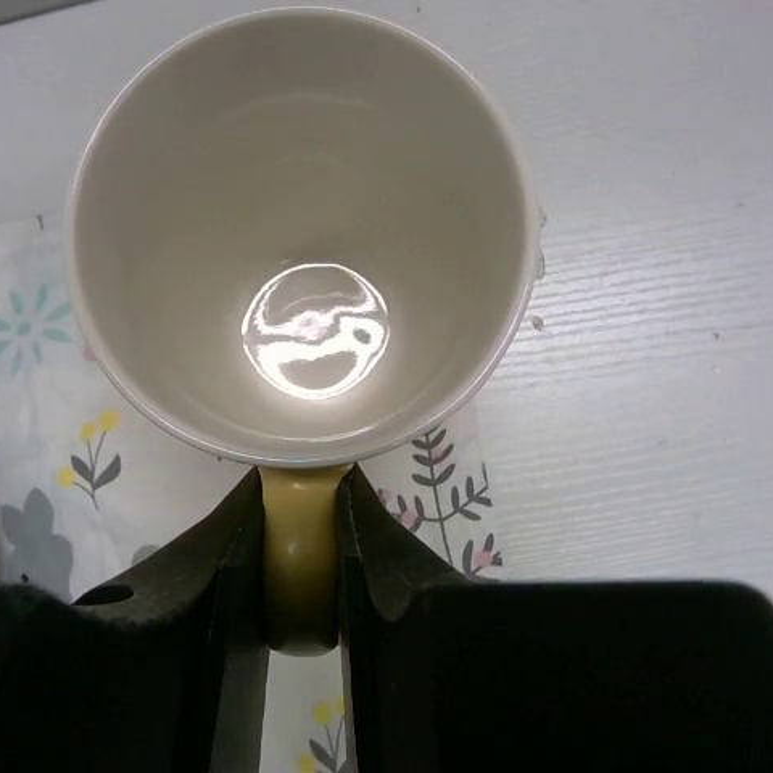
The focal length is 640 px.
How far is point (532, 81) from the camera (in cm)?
24.2
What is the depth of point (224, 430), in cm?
11.5
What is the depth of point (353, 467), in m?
0.136
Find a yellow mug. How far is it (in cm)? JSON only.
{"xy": [300, 226], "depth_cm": 15.3}
